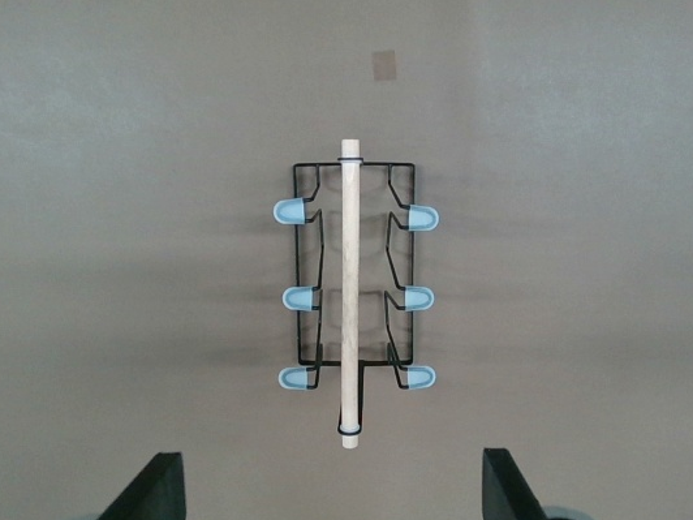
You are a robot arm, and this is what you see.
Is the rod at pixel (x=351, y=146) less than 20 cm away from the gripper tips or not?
No
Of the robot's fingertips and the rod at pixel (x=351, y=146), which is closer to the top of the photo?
The rod at pixel (x=351, y=146)
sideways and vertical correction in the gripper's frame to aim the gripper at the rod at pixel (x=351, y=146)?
Left 0.3 cm, then up 13.6 cm
